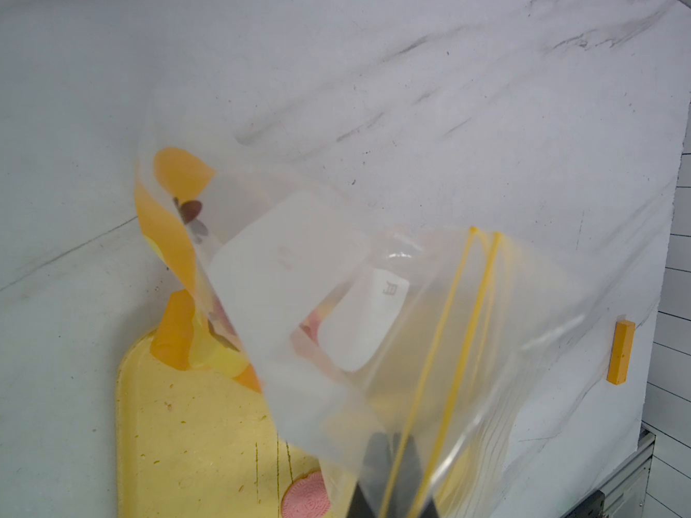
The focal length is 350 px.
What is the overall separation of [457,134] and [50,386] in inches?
12.61

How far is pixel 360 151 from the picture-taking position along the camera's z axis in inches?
10.31

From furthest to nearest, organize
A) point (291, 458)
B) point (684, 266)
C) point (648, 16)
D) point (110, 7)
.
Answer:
point (684, 266)
point (648, 16)
point (291, 458)
point (110, 7)

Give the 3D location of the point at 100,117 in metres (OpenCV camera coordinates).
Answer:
(-0.126, -0.069, 0.196)

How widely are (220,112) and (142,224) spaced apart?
76mm

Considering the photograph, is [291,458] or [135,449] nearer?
[135,449]

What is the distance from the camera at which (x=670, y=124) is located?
0.468m

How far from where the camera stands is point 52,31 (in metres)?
0.183

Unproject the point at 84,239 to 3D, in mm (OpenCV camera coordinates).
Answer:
(-137, -10, 203)

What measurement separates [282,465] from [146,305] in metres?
0.152

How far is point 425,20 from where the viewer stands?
266 mm

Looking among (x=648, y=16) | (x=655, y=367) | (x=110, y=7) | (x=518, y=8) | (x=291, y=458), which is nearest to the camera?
(x=110, y=7)

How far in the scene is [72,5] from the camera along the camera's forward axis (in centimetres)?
18.4

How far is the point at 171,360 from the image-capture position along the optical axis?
0.219 m

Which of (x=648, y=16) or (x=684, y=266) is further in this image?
(x=684, y=266)

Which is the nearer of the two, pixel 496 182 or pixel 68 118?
pixel 68 118

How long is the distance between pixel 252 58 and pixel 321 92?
0.153ft

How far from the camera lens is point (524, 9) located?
30.7 centimetres

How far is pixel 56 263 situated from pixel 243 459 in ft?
0.541

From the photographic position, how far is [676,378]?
0.576 meters

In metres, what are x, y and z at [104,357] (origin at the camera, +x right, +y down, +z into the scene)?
(-0.135, 0.053, 0.217)

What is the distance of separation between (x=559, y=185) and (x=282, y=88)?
32.1 cm

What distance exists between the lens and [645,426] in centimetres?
62.5
